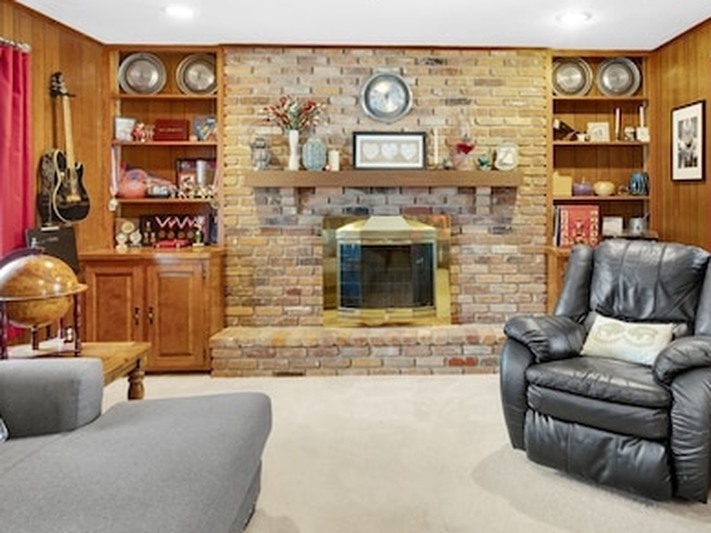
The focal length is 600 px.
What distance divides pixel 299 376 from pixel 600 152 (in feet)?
9.80

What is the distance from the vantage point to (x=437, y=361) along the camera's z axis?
438 centimetres

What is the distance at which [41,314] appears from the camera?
8.89 feet

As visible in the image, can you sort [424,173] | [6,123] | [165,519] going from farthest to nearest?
[424,173] > [6,123] > [165,519]

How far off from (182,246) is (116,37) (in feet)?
5.25

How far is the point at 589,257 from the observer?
318 cm

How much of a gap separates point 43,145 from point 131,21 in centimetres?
100

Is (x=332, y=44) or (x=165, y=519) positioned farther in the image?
(x=332, y=44)

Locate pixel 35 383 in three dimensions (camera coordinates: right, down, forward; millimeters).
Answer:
(-1093, 404, 2278)

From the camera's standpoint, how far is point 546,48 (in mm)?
4508

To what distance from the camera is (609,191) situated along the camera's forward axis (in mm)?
4540

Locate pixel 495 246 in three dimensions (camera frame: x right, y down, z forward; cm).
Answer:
(114, -16, 470)

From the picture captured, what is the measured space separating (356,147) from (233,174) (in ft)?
3.22

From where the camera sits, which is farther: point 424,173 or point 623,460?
point 424,173

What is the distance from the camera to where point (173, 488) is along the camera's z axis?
169 cm

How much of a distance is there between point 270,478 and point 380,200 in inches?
98.6

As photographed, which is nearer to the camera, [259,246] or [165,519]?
[165,519]

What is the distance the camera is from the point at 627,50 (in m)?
4.46

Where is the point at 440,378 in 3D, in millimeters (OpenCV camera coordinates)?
(624, 798, 4275)

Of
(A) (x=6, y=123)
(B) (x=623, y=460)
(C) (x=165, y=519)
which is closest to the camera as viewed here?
(C) (x=165, y=519)

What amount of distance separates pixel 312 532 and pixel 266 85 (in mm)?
3448

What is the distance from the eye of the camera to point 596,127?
456cm

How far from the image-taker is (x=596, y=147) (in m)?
4.72
